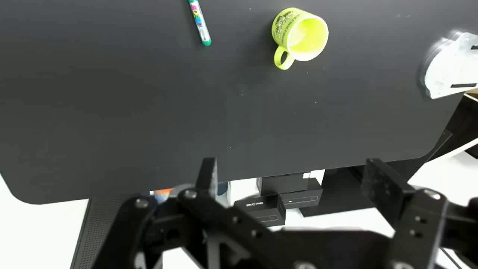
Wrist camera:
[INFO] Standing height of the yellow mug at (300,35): 10.0 cm.
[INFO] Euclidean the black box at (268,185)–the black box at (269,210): 10.7 cm.
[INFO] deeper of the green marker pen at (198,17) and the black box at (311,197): The black box.
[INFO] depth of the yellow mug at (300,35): 60.3 cm.
